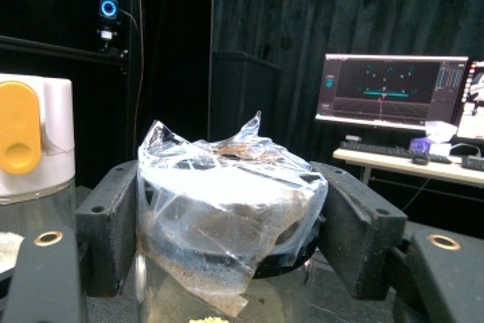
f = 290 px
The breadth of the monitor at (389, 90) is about 0.3 meters.
